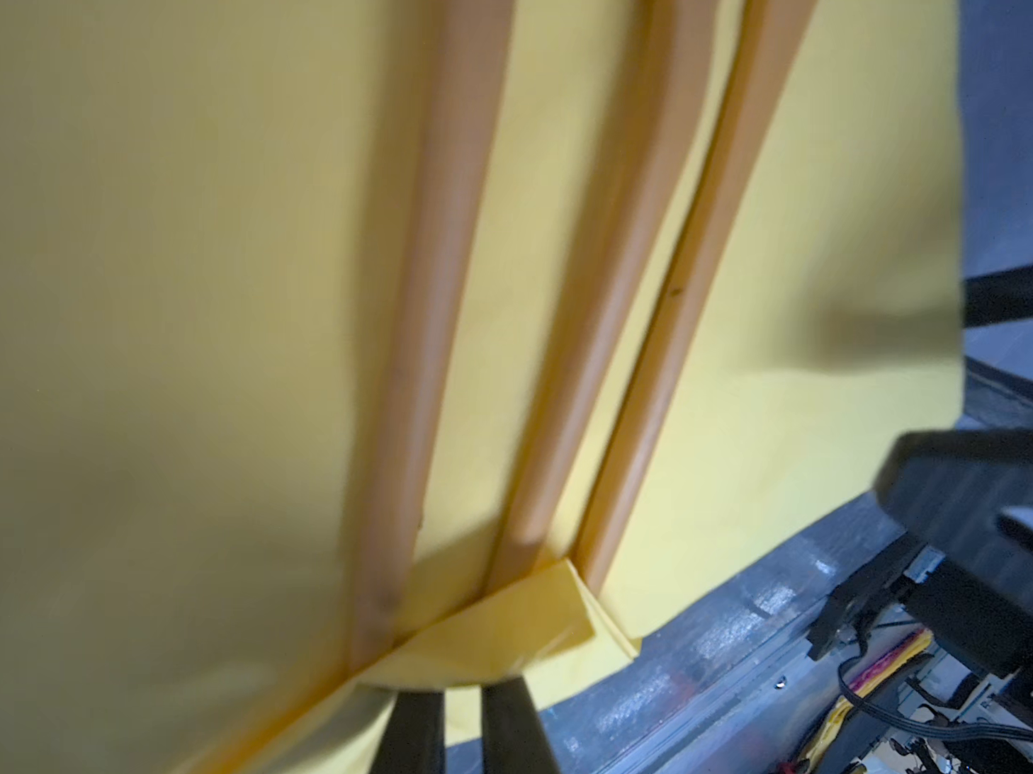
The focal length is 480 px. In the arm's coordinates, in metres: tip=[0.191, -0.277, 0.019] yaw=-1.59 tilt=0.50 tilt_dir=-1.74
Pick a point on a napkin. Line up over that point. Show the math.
Napkin: pixel (500, 628)
Spot straight below the gripper: (439, 657)
Offset right in the picture ≈ 0.009 m
Offset up in the picture ≈ 0.014 m
Picture right, in the arm's axes = (cos(yaw), sin(yaw)) = (cos(-1.59), sin(-1.59)) = (-0.019, -1.000)
Picture up, in the arm's axes = (-sin(yaw), cos(yaw)) = (1.000, -0.019)
Move = offset right * picture right + offset up * picture up = 0.009 * (-0.019, -1.000) + 0.014 * (1.000, -0.019) = (0.014, -0.009) m
Goal = tip + move = (0.191, -0.277) + (0.014, -0.009) = (0.205, -0.286) m
Length of the move = sqrt(0.014^2 + (-0.009)^2) = 0.017 m
Already lined up (within 0.02 m)? 0.017 < 0.02, so yes
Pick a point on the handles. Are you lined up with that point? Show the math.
Handles: pixel (428, 350)
Spot straight below the gripper: (439, 657)
Offset right in the picture ≈ -0.002 m
Offset up in the picture ≈ 0.066 m
Picture right, in the arm's axes = (cos(yaw), sin(yaw)) = (cos(-1.59), sin(-1.59)) = (-0.019, -1.000)
Picture up, in the arm's axes = (-sin(yaw), cos(yaw)) = (1.000, -0.019)
Move = offset right * picture right + offset up * picture up = -0.002 * (-0.019, -1.000) + 0.066 * (1.000, -0.019) = (0.066, 0.001) m
Goal = tip + move = (0.191, -0.277) + (0.066, 0.001) = (0.257, -0.276) m
Length of the move = sqrt(0.066^2 + 0.001^2) = 0.066 m
Lined up (within 0.02 m)? 0.066 >= 0.02, so no
